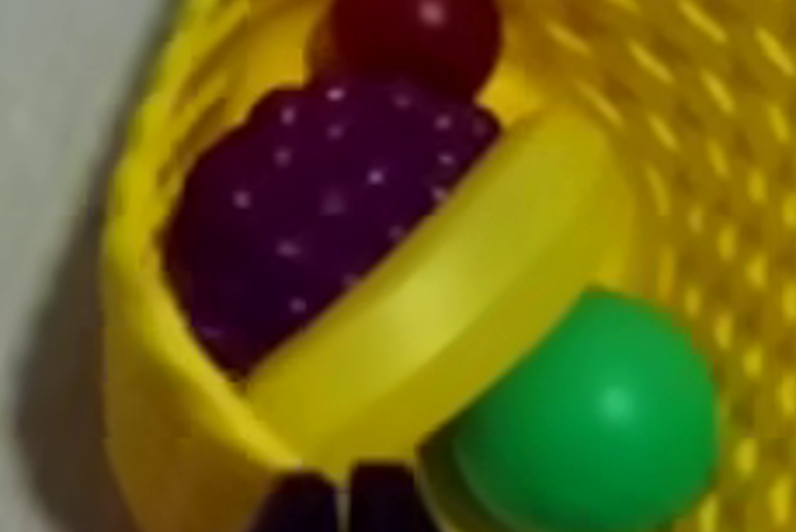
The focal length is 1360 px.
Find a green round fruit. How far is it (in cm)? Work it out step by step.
Position in the image: (589, 436)
Edge pixels: (505, 529), (693, 348)
Span in the image = √((693 - 505)² + (529 - 348)²) = 261 px
True span ≈ 6.1 cm
Distance from the camera = focal length × true span / span in the image = 1360 × 6.1 / 261 = 31.8 cm
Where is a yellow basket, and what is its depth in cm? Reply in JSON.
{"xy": [703, 22], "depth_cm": 37.6}
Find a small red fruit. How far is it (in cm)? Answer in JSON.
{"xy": [418, 26], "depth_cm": 35.3}
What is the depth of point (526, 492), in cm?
30.3
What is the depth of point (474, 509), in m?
0.330
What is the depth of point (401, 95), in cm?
33.0
